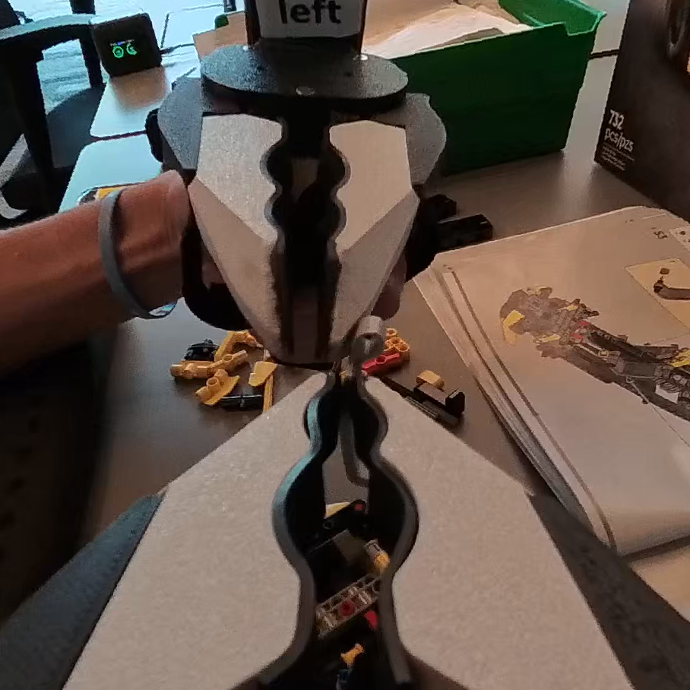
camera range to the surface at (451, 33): 21.3 inches
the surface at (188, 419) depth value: 14.0 inches
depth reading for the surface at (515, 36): 19.5 inches
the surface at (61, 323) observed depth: 14.1 inches
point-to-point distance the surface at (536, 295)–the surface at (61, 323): 11.5 inches
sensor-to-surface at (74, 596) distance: 2.9 inches
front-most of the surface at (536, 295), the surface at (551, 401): The surface at (551, 401)
